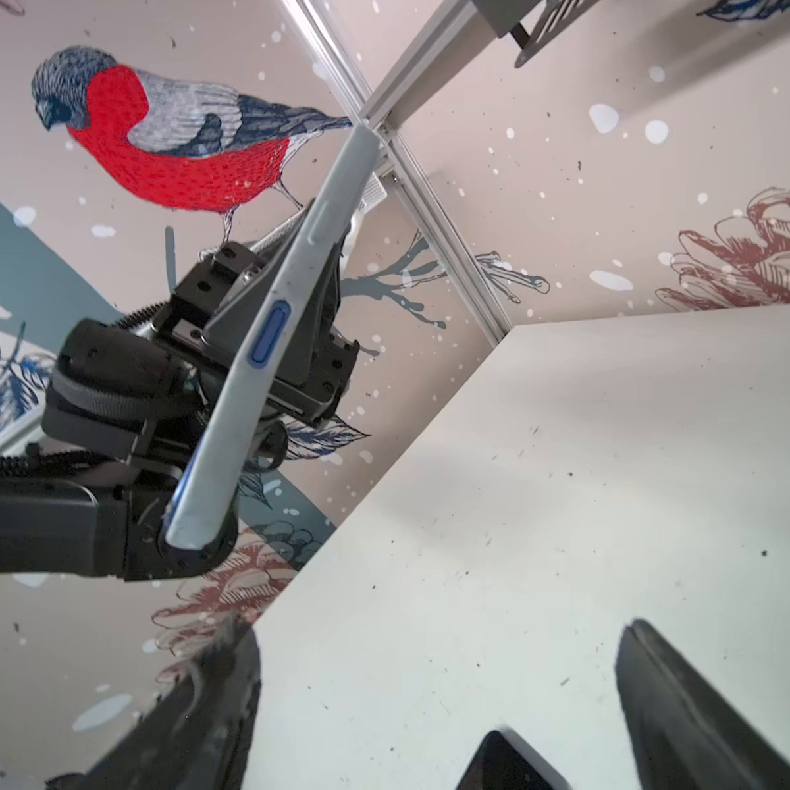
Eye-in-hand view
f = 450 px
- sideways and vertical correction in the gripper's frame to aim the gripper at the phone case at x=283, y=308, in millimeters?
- Shift 45 mm to the left and 48 mm up.
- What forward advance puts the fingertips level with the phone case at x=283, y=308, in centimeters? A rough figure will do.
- That'd be 7 cm.
